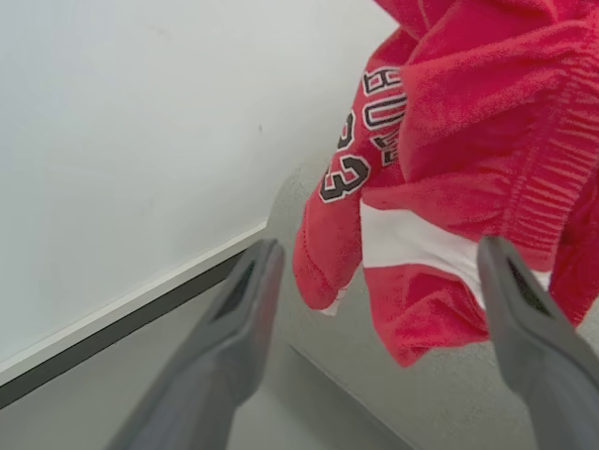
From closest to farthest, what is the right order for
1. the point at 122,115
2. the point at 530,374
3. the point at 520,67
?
the point at 530,374
the point at 520,67
the point at 122,115

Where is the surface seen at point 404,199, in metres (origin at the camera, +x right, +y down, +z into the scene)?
(0.032, -0.008, 0.141)

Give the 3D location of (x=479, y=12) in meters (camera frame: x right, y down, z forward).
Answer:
(0.047, -0.056, 0.119)

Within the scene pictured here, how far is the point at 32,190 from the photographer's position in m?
0.617

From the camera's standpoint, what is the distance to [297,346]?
62.4 centimetres

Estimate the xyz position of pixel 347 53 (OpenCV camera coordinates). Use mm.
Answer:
(86, -305, 845)

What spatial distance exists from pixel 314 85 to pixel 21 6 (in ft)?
1.438

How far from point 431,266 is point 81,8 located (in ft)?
1.828

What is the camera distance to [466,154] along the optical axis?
0.126m

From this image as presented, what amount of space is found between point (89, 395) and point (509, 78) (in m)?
0.761

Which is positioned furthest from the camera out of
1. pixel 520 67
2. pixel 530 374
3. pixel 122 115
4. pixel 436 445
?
pixel 122 115

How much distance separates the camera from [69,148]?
621 mm

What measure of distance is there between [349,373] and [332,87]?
0.520 m

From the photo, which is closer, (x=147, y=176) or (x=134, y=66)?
(x=134, y=66)

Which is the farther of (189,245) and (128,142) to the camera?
(189,245)

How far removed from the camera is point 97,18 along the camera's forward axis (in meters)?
0.573

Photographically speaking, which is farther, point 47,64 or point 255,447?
point 255,447

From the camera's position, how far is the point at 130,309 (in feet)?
2.566

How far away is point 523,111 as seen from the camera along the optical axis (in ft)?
0.380

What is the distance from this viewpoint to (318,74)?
2.713 feet

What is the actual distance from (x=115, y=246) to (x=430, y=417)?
0.494m

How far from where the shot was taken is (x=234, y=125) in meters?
0.765

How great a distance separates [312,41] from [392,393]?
56.1 centimetres
